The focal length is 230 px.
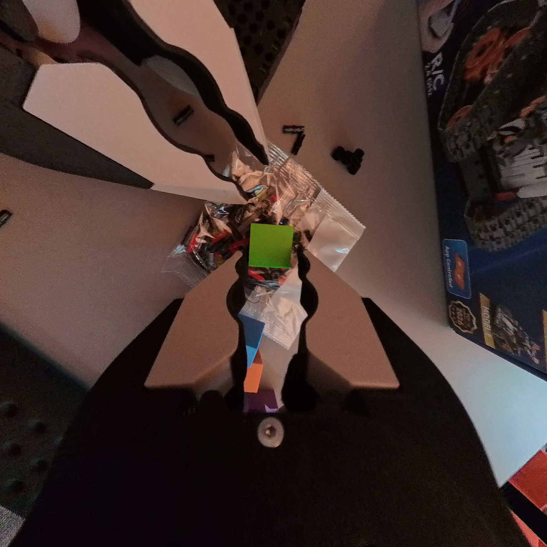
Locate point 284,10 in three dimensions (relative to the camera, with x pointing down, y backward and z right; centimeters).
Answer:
(-16.8, -14.7, 0.7)

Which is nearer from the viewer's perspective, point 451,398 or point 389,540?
point 389,540

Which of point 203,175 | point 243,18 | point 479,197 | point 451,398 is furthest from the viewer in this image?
point 479,197

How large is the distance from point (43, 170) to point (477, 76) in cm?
29.8

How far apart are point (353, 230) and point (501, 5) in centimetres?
14.6

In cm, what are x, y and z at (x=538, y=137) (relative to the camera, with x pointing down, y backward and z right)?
(-7.5, -12.7, 14.7)

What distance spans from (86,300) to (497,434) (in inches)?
17.77

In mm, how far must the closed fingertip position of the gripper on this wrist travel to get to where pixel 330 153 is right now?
103

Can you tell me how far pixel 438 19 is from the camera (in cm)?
16.6

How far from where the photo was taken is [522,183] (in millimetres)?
140

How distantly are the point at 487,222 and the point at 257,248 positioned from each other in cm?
16.9

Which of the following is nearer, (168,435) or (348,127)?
(168,435)

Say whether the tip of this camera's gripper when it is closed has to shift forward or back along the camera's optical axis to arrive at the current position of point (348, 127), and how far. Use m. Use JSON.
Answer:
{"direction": "forward", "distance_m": 0.037}

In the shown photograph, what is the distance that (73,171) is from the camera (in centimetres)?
7.9

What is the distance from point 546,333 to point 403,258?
3.99 inches

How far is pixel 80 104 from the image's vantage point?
0.072 meters

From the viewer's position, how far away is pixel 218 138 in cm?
17.4

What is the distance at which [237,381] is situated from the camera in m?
0.077

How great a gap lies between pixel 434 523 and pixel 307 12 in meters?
0.270

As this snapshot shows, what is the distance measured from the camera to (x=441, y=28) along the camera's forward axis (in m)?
0.166

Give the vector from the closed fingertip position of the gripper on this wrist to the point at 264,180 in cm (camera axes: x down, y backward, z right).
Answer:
(-5.6, -2.3, -0.7)

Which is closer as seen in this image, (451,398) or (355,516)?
(355,516)

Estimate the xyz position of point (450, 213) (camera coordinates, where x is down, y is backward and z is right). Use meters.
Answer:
(-0.051, -0.197, 0.152)

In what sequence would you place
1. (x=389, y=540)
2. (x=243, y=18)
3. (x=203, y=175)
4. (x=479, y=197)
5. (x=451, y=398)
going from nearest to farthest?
(x=389, y=540) < (x=451, y=398) < (x=203, y=175) < (x=243, y=18) < (x=479, y=197)

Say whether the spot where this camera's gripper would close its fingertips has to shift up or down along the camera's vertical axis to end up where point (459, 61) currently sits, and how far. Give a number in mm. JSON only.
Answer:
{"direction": "up", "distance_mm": 132}

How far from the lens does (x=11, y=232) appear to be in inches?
6.33

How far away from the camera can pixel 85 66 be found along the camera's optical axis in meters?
0.069
